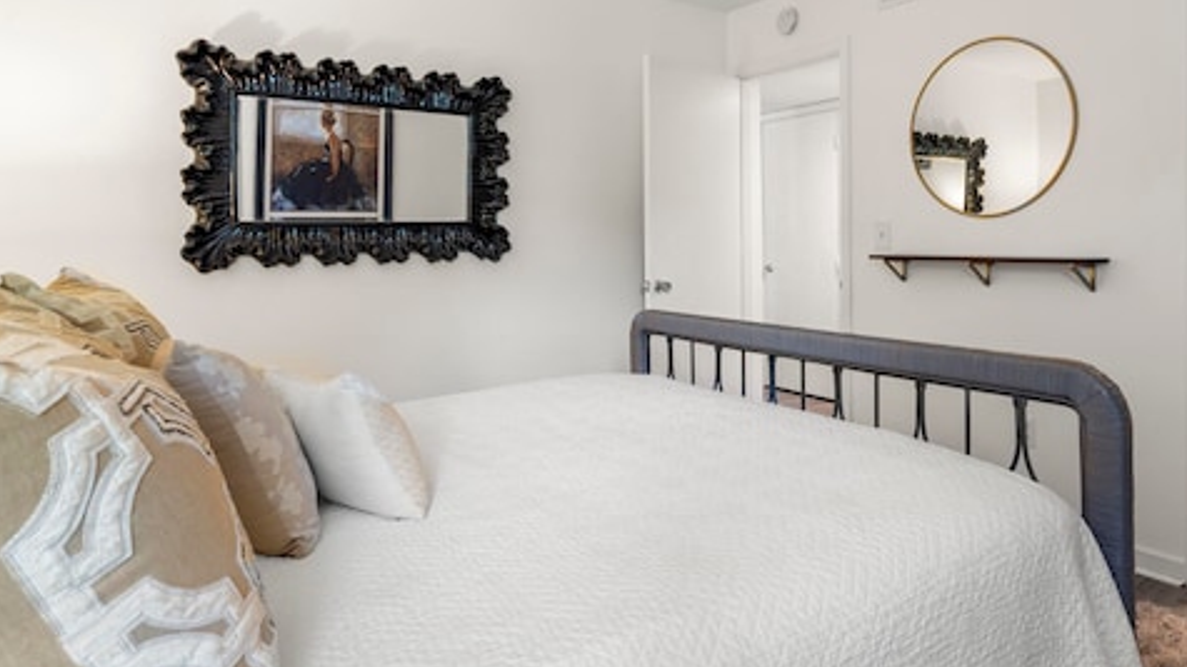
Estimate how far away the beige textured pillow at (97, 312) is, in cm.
121.3
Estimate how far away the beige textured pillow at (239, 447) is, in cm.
108.6
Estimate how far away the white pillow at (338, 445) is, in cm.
126.6
